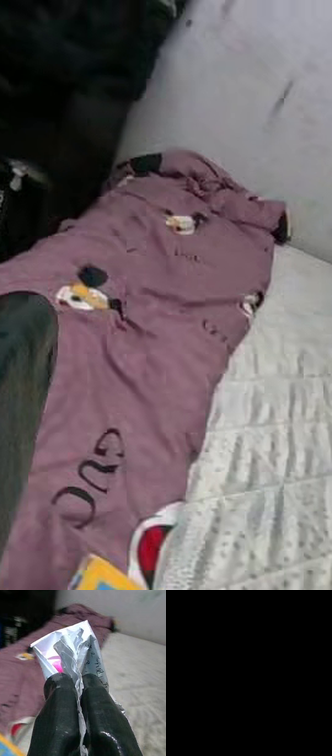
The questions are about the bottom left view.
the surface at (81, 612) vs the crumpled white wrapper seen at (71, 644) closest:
The crumpled white wrapper seen at (71, 644)
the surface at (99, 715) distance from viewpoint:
6 centimetres
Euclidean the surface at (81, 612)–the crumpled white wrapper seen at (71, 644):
130 centimetres
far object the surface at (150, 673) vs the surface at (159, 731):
The surface at (150, 673)
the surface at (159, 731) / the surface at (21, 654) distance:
68 centimetres
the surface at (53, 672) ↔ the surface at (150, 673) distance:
90 centimetres
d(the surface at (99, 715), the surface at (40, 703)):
56 centimetres
